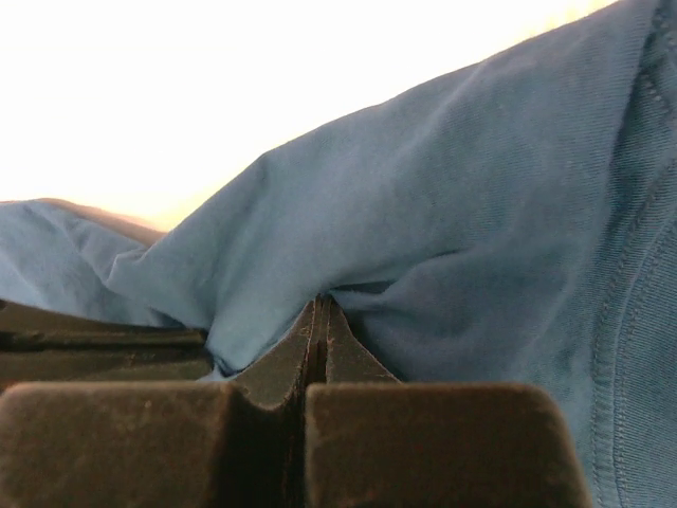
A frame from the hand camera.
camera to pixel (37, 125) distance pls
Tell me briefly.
Approximately 8.1 inches.
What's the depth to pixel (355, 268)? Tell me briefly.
Roughly 5.6 inches.
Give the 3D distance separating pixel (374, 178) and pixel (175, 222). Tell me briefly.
Just about 4.1 inches.
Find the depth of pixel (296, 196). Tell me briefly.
6.0 inches.
